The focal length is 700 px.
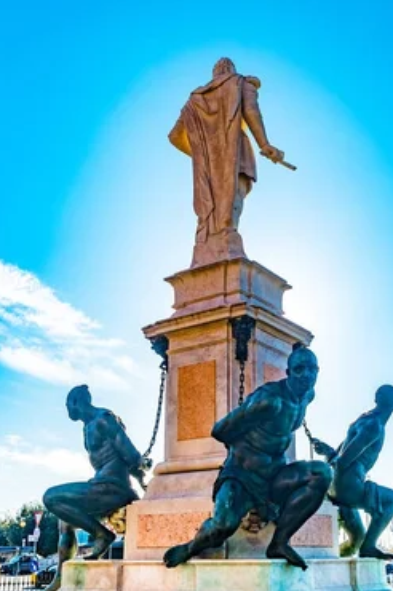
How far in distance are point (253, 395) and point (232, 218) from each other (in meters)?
3.64

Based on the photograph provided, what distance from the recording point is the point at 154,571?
7123 millimetres

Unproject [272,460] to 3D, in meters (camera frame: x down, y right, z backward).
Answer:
(1.63, 0.75, -6.83)

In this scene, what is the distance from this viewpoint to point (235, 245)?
31.6 feet

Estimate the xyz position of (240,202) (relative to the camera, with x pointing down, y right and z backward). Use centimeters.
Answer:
(-133, 63, -1011)

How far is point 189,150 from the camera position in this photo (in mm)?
11041

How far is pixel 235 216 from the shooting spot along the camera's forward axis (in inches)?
391

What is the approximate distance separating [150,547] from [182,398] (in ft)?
5.94

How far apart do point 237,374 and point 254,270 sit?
1.54 meters

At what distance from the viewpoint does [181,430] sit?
8.53 m

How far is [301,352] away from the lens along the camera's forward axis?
6992 millimetres

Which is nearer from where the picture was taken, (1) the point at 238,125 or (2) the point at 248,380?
(2) the point at 248,380

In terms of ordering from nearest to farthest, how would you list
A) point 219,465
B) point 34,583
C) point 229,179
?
point 219,465
point 229,179
point 34,583

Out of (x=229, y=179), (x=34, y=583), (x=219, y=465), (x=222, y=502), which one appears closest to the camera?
(x=222, y=502)

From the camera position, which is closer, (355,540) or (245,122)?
(355,540)

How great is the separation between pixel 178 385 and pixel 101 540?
204 cm

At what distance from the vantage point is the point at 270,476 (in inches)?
267

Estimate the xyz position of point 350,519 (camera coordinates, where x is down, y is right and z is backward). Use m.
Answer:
(2.76, 1.90, -8.42)

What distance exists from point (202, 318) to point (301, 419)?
2.20 m

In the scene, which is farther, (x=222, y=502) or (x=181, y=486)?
(x=181, y=486)

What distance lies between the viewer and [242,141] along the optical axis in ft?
33.6

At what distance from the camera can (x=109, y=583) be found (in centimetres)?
745

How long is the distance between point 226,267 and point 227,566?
3861mm
